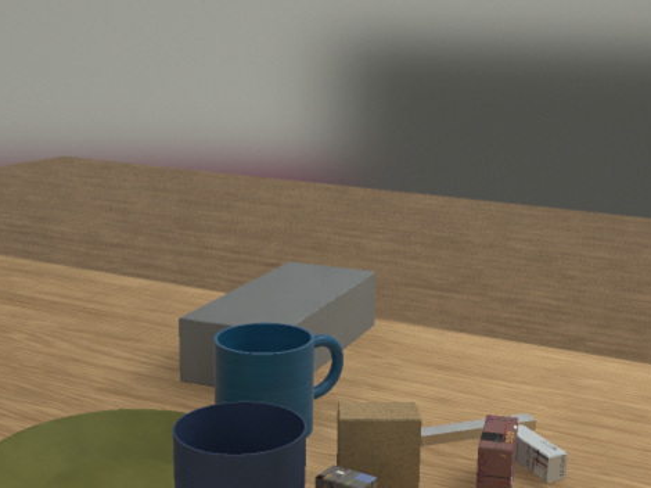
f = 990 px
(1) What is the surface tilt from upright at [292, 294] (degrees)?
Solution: Around 90°
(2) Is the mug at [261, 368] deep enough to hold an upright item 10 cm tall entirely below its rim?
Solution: No
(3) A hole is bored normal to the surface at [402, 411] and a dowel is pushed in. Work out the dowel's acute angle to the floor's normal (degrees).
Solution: Around 0°
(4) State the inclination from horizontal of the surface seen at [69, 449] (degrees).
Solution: Around 30°
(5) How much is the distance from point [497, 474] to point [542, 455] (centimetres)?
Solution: Around 5 cm
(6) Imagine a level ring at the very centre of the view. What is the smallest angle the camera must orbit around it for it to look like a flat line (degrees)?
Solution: Around 13°
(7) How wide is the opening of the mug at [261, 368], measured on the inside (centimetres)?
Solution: Around 7 cm
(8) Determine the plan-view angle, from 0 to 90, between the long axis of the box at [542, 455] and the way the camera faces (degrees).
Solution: Around 24°
